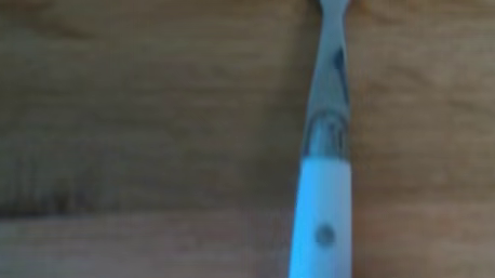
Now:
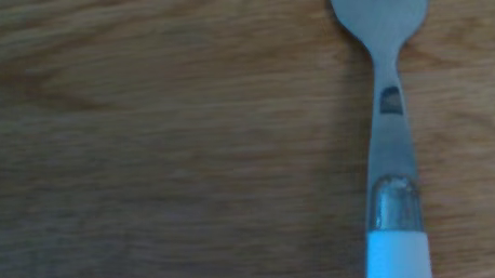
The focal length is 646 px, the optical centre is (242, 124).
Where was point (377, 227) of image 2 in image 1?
[310, 154]
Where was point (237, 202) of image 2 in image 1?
[196, 129]
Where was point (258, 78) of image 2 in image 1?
[226, 27]
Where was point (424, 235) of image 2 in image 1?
[347, 164]
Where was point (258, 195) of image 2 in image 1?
[215, 125]
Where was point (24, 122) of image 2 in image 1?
[21, 49]
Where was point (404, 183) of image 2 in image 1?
[337, 118]
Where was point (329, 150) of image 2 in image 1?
[280, 92]
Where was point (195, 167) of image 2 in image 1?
[163, 97]
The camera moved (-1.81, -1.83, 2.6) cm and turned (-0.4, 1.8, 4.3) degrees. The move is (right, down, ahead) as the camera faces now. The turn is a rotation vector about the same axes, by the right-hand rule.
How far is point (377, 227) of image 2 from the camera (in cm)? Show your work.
In image 1: (310, 154)
Lens distortion: small
With the camera's turn undone = (310, 154) rotated by (0.4, -1.8, -4.3) degrees = (291, 145)
Parallax in x = 291 - 377 = -86 px
Pixels from centre = 291 - 242 = 49 px
Depth = (focal length × move right - pixels from centre × move ahead) / parallax = (646 × (-1.81) - 49 × 2.6) / (-86) = (-1169.26 - 127.4) / (-86) = -1296.66 / (-86) = 15.1 cm
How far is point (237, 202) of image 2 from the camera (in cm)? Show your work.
In image 1: (196, 129)
Lens distortion: small
With the camera's turn undone = (196, 129) rotated by (0.4, -1.8, -4.3) degrees = (176, 129)
Parallax in y = 129 - 202 = -73 px
Pixels from centre = 129 - 124 = 5 px
Depth = (focal length × move down - pixels from centre × move ahead) / parallax = (646 × (-1.83) - 5 × 2.6) / (-73) = (-1182.18 - 13) / (-73) = -1195.18 / (-73) = 16.4 cm
